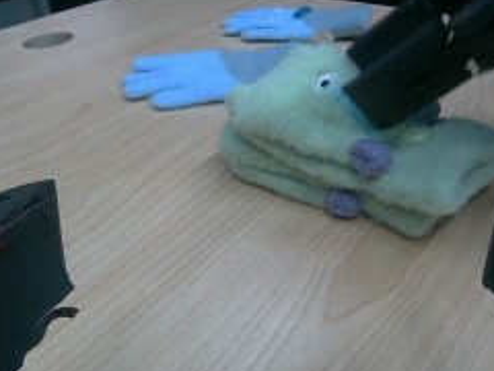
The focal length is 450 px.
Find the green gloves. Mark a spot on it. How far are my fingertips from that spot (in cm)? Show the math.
Where the fingertips would meet: pixel (270, 215), depth ≈ 11.4 cm
Green gloves: pixel (363, 159), depth ≈ 17.6 cm
Forward = object depth - fingertip depth = 17.6 - 11.4 = 6.2 cm
Right of the fingertips ≈ 4.2 cm
Down from the fingertips ≈ -1.8 cm
Total distance = √(forward² + right² + down²) = √(6.2² + 4.2² + (-1.8)²) = 7.7 cm
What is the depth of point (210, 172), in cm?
23.3
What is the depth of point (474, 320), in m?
0.151
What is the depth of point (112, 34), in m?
0.445
